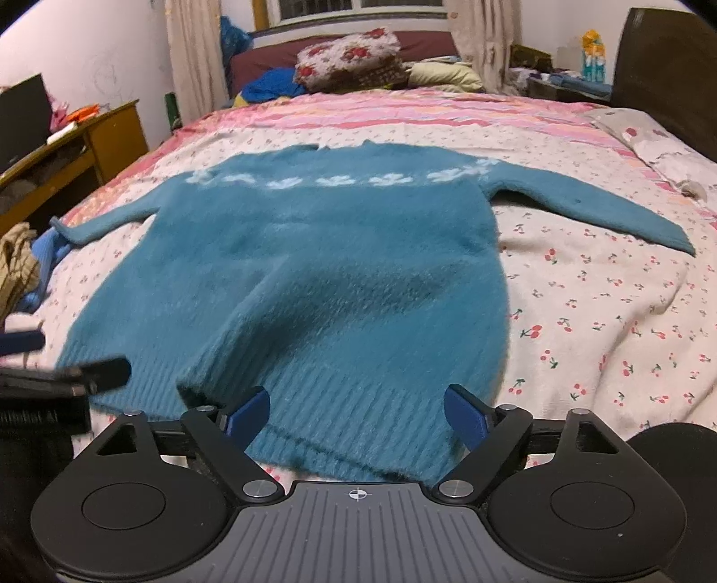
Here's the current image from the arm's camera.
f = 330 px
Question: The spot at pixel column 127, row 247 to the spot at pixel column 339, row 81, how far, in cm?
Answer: Just about 159.9 cm.

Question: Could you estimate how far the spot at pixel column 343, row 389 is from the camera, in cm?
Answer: The depth is 20.1 cm.

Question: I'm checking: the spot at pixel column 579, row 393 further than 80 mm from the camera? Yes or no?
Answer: yes

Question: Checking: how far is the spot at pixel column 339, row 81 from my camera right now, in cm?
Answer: Somewhere near 148.9 cm.

